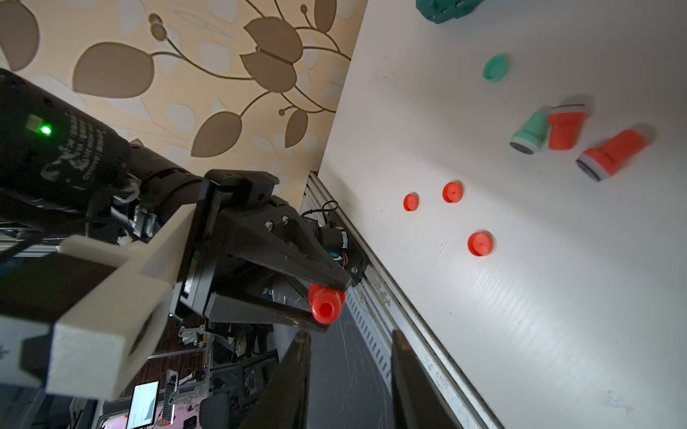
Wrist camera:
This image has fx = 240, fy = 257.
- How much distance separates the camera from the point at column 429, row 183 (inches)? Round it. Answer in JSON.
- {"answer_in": 14}
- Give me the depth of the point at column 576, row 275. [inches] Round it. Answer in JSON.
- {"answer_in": 8}
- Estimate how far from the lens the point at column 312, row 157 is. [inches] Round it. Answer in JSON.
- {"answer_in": 30}
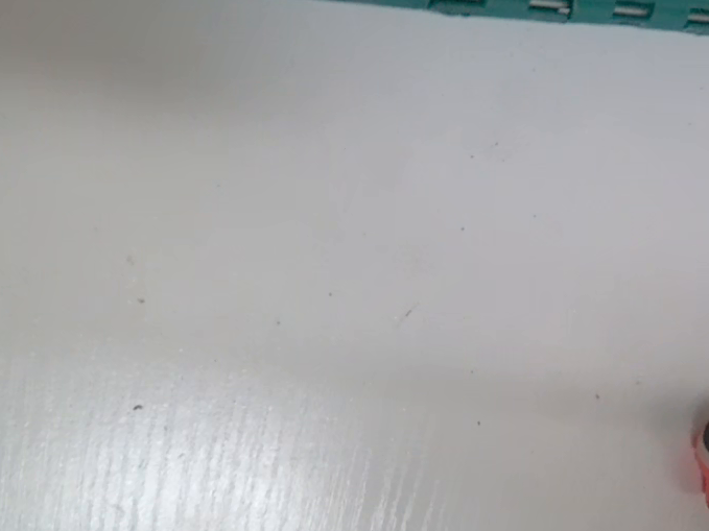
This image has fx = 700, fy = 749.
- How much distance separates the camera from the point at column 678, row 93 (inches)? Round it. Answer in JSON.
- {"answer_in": 8}
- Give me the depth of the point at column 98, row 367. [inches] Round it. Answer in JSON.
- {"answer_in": 7}
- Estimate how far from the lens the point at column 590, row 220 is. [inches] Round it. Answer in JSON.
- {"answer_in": 8}
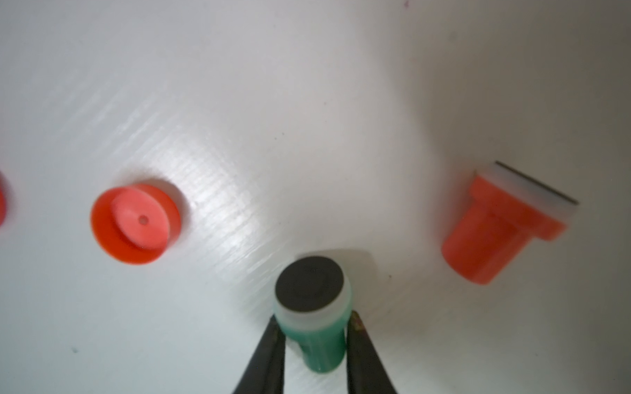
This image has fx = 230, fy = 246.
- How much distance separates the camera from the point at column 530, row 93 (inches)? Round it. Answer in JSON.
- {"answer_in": 3}
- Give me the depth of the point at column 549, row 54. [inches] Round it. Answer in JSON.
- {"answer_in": 3}
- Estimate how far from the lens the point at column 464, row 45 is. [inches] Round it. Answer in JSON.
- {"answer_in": 3}
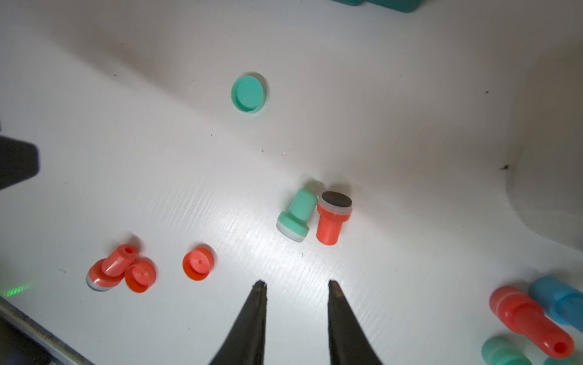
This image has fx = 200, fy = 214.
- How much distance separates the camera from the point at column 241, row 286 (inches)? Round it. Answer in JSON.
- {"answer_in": 7}
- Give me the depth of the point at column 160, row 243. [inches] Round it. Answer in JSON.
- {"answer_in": 8}
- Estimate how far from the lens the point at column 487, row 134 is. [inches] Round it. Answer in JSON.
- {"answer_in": 6}
